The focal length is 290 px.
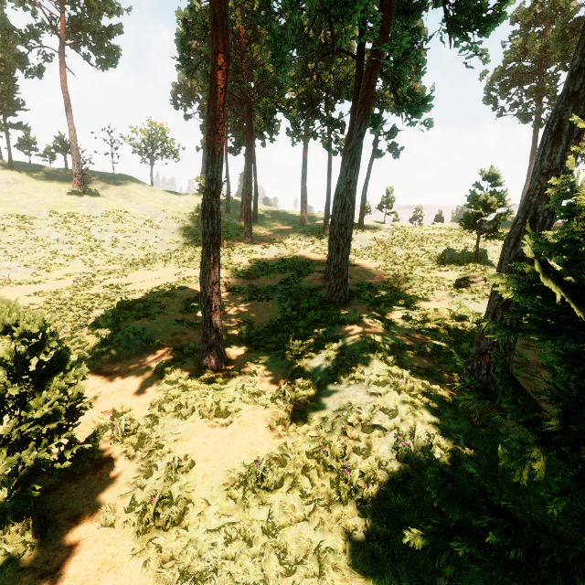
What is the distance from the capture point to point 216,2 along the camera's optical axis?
6.68 m

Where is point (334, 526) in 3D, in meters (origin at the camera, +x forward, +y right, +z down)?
(4.43, 0.63, 3.55)

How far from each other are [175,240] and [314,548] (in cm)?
3114

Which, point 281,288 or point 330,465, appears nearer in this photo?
point 330,465

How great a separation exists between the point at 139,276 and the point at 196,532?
63.1 feet

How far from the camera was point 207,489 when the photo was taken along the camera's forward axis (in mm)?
5043

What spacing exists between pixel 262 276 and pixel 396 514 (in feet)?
54.8

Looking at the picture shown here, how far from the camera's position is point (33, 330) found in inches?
154

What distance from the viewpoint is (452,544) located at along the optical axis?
265 centimetres

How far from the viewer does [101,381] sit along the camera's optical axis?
845cm

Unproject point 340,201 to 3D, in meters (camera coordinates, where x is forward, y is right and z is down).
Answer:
(12.53, 2.06, -3.90)

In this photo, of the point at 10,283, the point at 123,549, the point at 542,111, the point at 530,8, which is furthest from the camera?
the point at 530,8

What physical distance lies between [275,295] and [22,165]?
51.0 m

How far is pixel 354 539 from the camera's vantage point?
429 centimetres

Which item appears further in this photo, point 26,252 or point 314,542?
point 26,252

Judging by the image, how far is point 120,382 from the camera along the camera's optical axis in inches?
330

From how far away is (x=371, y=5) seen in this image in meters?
6.29

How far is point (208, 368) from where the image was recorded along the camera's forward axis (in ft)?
29.0

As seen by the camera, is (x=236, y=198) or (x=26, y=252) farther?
(x=236, y=198)

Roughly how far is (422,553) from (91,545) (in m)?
4.80

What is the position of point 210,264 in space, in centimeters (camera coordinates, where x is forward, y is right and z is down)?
(830, -232, -79)

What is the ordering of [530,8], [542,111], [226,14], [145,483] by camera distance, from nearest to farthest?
[145,483], [226,14], [542,111], [530,8]

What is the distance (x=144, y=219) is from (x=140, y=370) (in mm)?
29875
